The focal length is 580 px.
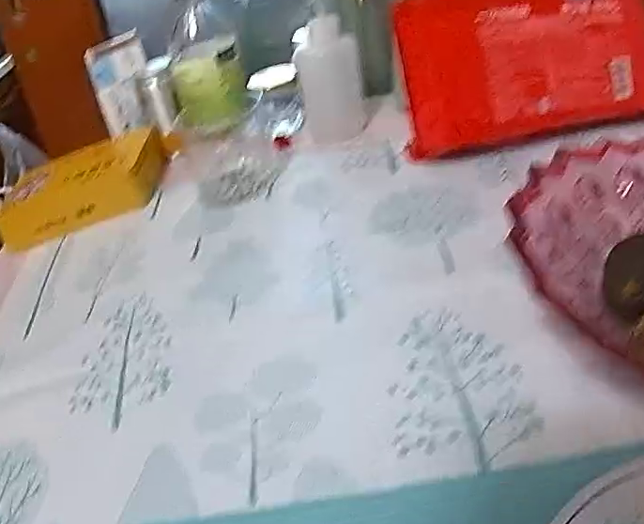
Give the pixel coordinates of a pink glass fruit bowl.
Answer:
[564,223]

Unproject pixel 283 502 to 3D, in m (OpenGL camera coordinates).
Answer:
(-0.024, -0.127, -0.292)

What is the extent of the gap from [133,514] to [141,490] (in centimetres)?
1.6

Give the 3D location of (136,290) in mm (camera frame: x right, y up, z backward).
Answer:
(-157, -16, -473)

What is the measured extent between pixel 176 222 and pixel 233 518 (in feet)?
1.052

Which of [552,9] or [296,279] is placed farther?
[552,9]

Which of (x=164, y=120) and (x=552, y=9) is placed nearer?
(x=552, y=9)

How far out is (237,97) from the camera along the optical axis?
1.987 ft

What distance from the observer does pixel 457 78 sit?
492 millimetres

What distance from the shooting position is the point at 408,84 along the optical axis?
502 millimetres

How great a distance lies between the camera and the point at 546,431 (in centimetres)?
29.1

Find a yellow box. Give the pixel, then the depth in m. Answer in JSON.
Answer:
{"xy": [81, 186], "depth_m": 0.566}

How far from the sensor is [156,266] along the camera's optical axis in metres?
0.493

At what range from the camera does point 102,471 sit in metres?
0.336

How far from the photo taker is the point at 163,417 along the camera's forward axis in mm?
358

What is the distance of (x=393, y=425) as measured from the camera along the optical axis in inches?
12.42

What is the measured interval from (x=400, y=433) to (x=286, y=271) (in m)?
0.176

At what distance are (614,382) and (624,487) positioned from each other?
0.240 ft

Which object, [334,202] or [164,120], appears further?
[164,120]
